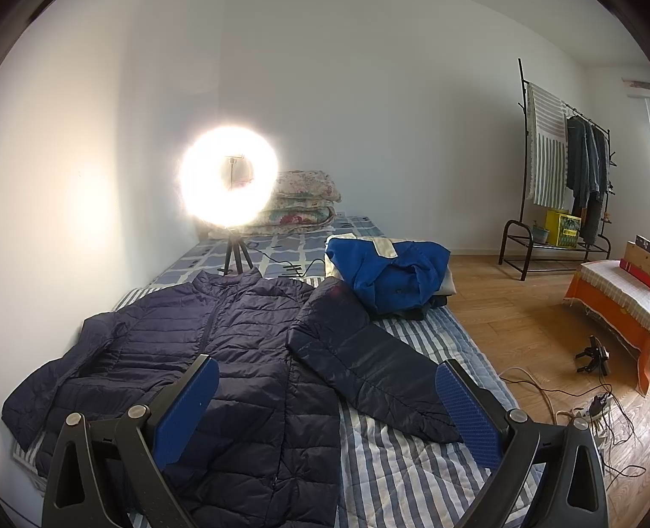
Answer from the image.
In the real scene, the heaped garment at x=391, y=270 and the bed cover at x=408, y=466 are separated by 0.433 m, point to point.
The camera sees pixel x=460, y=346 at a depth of 0.479 m.
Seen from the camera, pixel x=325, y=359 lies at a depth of 0.421 m.
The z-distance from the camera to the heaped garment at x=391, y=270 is 0.604 m.
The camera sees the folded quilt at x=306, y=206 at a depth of 1.326 m.
